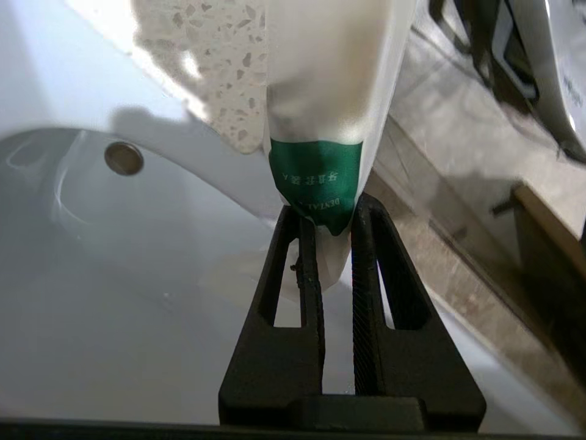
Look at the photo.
> the depth at the spot at (543, 154)?
103.2 cm.
> How distant is the spot at (506, 38) from the spot at (428, 343)?
82.1 cm.
> From the camera, how far is the spot at (470, 297)?
55.5 cm.
> What's the distance to the spot at (519, 54) from the camera position?
73.0 cm.
> Depth difference? the spot at (517, 219) vs. the spot at (253, 82).
93.6 cm.
> How much distance separates the camera from the spot at (506, 38)?
72.3 cm.
> What depth does the camera see the spot at (428, 343) at?
8.1 cm.
